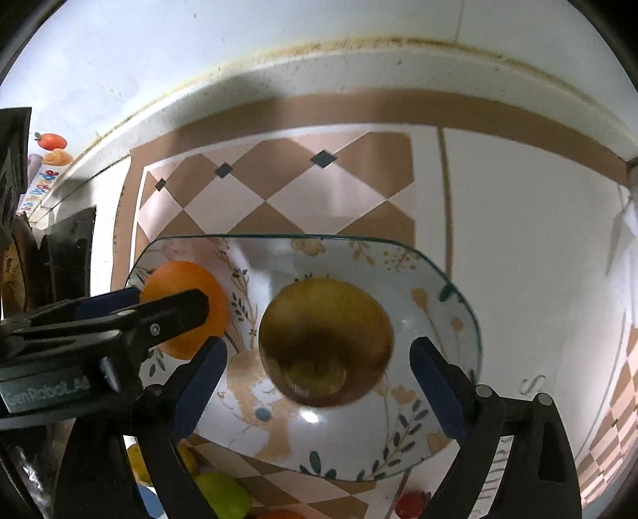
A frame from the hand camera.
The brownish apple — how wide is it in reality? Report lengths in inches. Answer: approx. 2.3 inches
